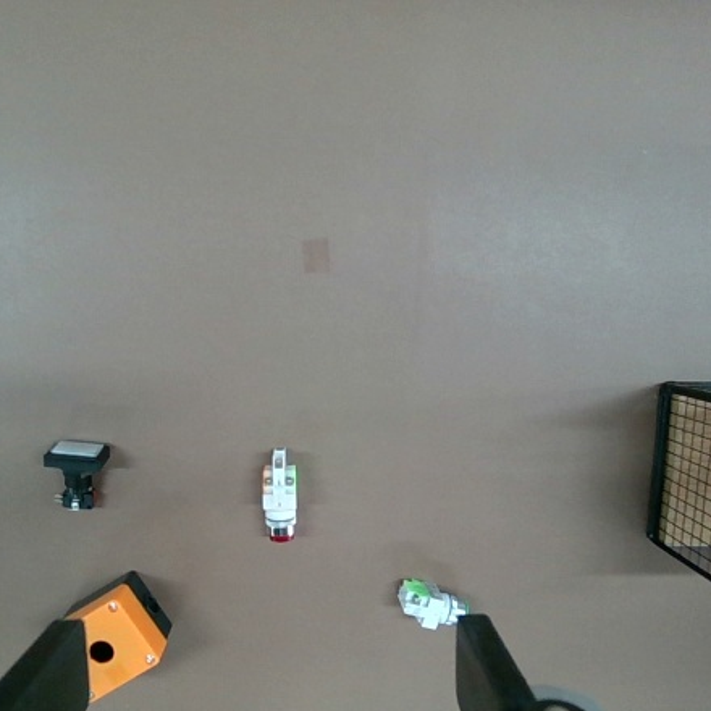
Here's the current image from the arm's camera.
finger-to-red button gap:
39.7 centimetres
